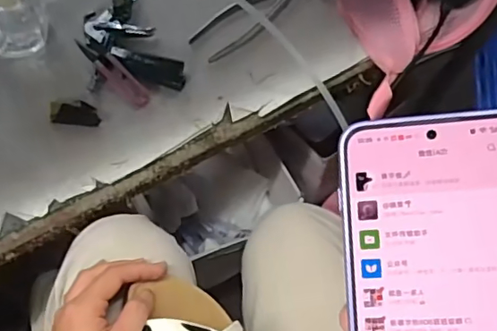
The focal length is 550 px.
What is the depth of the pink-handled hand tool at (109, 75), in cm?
56.9
